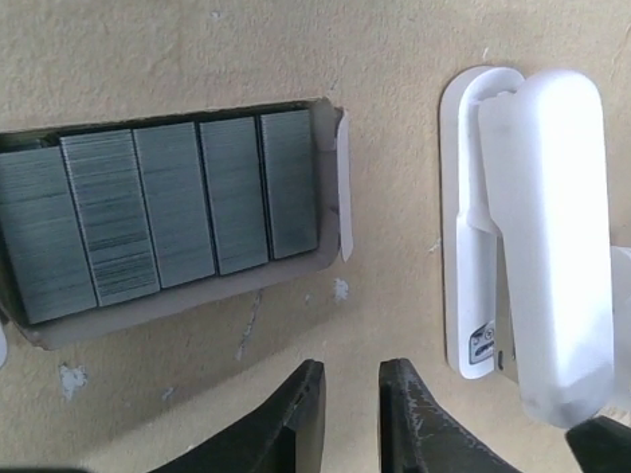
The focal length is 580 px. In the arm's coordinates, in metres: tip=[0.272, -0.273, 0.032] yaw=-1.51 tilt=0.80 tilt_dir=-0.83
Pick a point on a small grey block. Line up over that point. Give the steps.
Small grey block: pixel (228, 137)
Where the gripper would land: (312, 339)
Offset right in the image ≈ -0.023 m
Offset up in the image ≈ 0.060 m
Image right, in the arm's axes = (cos(yaw), sin(yaw)) = (cos(-1.51), sin(-1.51)) = (0.061, -0.998)
Image up, in the arm's axes = (-sin(yaw), cos(yaw)) = (0.998, 0.061)
Move = offset right * image right + offset up * image up = -0.023 * (0.061, -0.998) + 0.060 * (0.998, 0.061) = (0.058, 0.027) m
New position = tip + move = (0.272, -0.273) + (0.058, 0.027) = (0.330, -0.246) m
Length of the move = sqrt(0.058^2 + 0.027^2) = 0.064 m
Lined up to begin with (within 0.02 m)? 0.064 >= 0.02, so no
